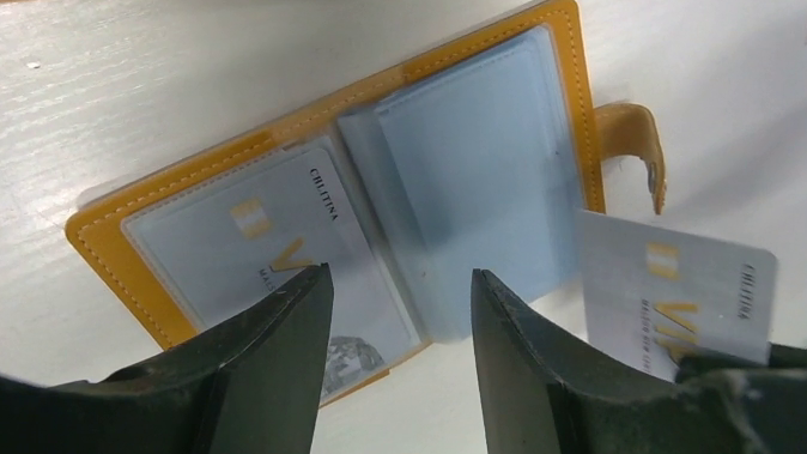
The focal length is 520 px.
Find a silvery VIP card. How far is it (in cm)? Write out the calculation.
Position in the image: (678, 285)
Endpoints: (583, 285), (769, 326)
Apparent size = sqrt((769 - 583)^2 + (326 - 285)^2) = 190 px
Actual size ≈ 5.2 cm
Depth = focal length * actual size / apparent size = 520 * 5.2 / 190 = 14.2 cm
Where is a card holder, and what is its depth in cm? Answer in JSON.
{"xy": [159, 236], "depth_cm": 14.0}
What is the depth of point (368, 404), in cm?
20.7
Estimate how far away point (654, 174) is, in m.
0.173
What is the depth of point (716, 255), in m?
0.132
